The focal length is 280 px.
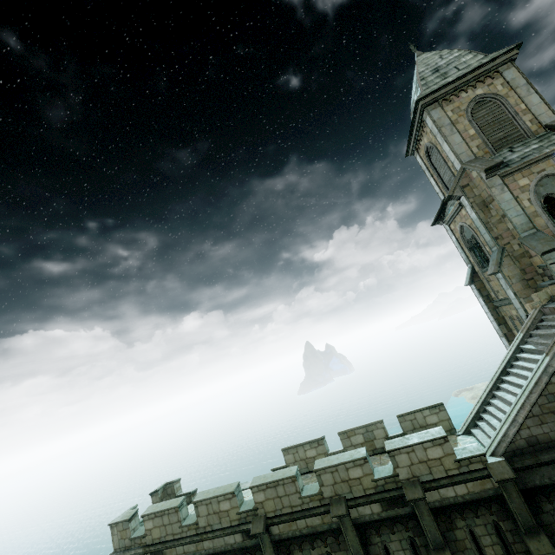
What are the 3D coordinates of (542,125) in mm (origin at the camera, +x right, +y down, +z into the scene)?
(14074, -8085, 14742)

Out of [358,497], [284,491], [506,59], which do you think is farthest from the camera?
[506,59]

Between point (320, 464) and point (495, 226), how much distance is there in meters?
14.6

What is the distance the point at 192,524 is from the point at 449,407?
88927mm

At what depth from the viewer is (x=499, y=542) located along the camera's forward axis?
364 inches

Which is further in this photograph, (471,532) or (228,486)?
(228,486)

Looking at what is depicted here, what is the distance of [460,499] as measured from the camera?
956cm

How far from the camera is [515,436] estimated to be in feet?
31.3

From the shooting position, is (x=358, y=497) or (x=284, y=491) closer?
(x=358, y=497)

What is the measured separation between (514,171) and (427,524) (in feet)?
53.0

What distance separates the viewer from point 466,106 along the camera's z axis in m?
16.2

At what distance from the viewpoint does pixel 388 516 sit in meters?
10.1

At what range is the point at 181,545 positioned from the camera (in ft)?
40.5

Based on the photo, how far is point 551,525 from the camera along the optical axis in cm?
891

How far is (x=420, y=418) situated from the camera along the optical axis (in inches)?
521

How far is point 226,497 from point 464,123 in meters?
23.0

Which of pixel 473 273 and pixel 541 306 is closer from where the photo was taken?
pixel 541 306

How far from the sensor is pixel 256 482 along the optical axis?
11984 millimetres

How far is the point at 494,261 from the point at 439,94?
411 inches

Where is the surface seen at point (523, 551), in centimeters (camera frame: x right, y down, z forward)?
(799, 890, 902)

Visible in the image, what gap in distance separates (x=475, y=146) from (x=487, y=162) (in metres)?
2.12

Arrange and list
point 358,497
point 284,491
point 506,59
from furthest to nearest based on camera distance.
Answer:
point 506,59, point 284,491, point 358,497

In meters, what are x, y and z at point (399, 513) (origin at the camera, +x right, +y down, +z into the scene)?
(4.41, 8.56, 10.05)
